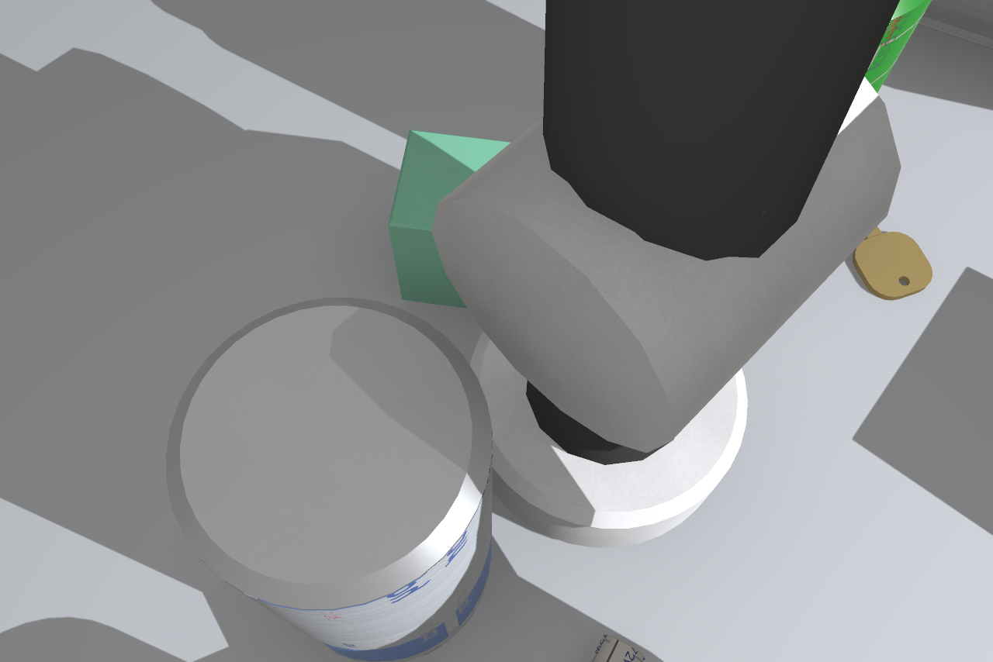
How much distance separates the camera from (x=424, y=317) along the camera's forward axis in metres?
0.329

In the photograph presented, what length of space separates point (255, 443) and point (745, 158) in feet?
0.353

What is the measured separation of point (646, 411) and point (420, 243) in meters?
0.137

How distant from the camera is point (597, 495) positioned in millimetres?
266

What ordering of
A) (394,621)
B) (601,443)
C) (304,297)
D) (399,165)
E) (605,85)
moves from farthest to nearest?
1. (399,165)
2. (304,297)
3. (601,443)
4. (394,621)
5. (605,85)

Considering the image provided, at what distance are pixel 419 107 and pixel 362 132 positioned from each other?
2.5cm

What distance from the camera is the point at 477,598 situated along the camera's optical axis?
0.270 metres

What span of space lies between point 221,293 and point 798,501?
0.213 metres

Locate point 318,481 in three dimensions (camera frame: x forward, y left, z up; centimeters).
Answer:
(17.9, 3.5, -2.9)

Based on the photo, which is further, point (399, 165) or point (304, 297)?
point (399, 165)

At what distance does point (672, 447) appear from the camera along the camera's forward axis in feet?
0.895

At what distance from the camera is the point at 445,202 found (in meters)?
0.178

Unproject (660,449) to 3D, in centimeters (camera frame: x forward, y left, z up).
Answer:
(27.2, -4.9, -3.5)

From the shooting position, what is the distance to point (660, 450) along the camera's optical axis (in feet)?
0.893

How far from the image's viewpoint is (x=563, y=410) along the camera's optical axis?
211 millimetres

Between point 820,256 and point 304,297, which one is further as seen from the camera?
point 304,297

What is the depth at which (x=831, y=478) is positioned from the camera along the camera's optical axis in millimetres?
305
